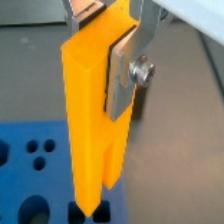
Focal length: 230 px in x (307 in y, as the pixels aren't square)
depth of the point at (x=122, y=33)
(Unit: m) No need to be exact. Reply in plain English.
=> The point at (x=122, y=33) has a depth from the camera of 0.12 metres.
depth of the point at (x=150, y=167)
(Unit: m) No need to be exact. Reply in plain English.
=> The point at (x=150, y=167) has a depth from the camera of 0.38 metres.
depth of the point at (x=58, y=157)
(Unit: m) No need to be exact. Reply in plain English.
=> The point at (x=58, y=157) has a depth from the camera of 0.32 metres.
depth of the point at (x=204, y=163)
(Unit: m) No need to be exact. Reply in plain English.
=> The point at (x=204, y=163) has a depth from the camera of 0.40 metres.
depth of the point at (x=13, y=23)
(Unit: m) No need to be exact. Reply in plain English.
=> The point at (x=13, y=23) has a depth from the camera of 0.55 metres.
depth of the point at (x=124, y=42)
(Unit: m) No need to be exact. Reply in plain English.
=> The point at (x=124, y=42) has a depth from the camera of 0.11 metres.
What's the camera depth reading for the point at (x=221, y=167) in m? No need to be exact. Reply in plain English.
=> The depth of the point at (x=221, y=167) is 0.39 metres.
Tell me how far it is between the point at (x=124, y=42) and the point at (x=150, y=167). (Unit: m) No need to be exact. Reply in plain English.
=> The real-world distance between the point at (x=124, y=42) and the point at (x=150, y=167) is approximately 0.30 metres.
